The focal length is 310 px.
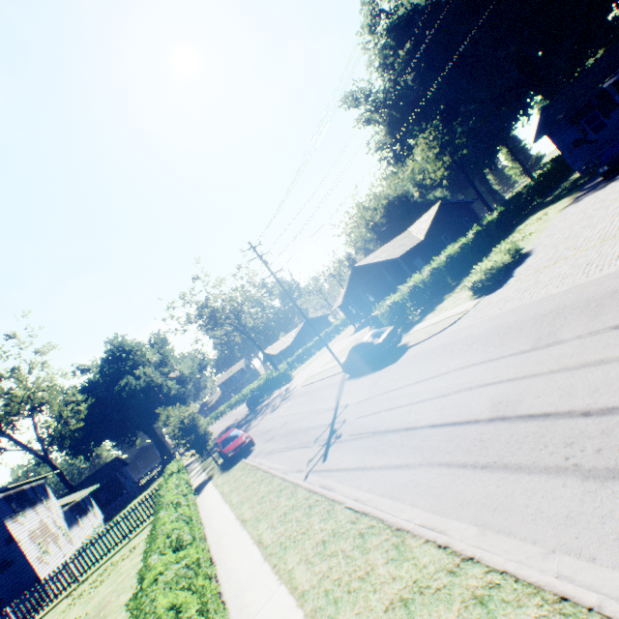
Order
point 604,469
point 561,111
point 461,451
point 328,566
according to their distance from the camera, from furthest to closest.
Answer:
point 561,111
point 461,451
point 328,566
point 604,469

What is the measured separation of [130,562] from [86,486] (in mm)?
40277

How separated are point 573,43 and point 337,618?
49.5m

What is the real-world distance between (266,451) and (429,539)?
13.8 metres

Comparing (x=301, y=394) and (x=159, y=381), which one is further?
(x=159, y=381)

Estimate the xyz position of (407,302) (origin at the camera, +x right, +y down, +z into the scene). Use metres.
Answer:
(7.24, -0.54, 22.83)

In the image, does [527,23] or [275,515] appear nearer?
[275,515]

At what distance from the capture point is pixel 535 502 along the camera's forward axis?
4.32m

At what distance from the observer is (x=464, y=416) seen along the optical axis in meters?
7.30

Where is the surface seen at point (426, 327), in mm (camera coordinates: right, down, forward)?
(6543, 1004, 17375)

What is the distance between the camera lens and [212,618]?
5438mm

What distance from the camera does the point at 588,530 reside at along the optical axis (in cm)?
360

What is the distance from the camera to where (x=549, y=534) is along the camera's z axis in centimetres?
384

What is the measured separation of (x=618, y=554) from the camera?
323 centimetres

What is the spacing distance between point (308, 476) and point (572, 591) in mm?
8181

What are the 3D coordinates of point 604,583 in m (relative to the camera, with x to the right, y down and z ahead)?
(2.96, 2.75, 3.11)

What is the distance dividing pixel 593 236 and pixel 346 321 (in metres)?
52.9

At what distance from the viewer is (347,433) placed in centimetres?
1132

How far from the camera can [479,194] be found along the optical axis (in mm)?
57812

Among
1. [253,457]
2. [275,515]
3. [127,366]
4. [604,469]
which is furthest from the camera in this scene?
[127,366]

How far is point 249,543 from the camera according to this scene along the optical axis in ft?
28.5

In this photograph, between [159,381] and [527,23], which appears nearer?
[527,23]

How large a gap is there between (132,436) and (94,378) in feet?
52.0
